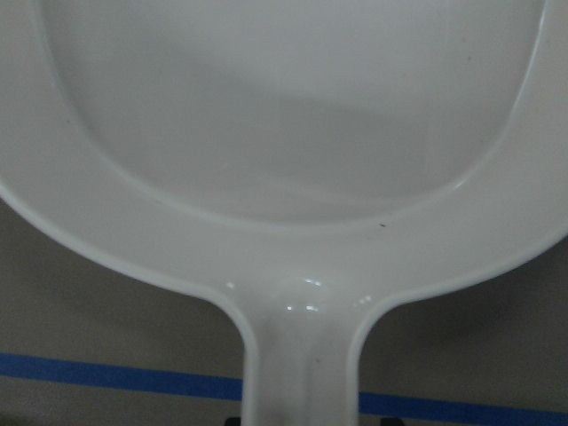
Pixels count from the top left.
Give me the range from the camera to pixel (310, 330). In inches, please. 5.1 inches
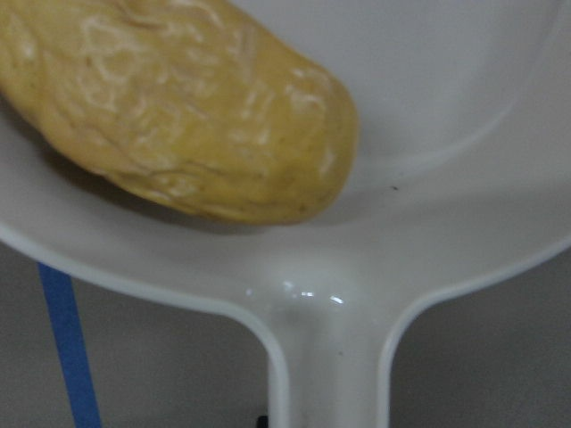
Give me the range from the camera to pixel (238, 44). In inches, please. 3.6 inches
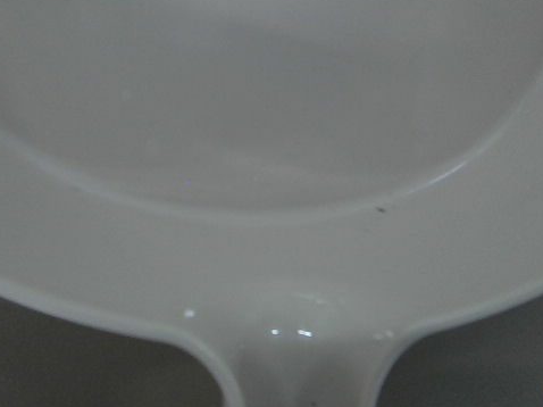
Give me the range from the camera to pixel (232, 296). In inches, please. 5.6 inches
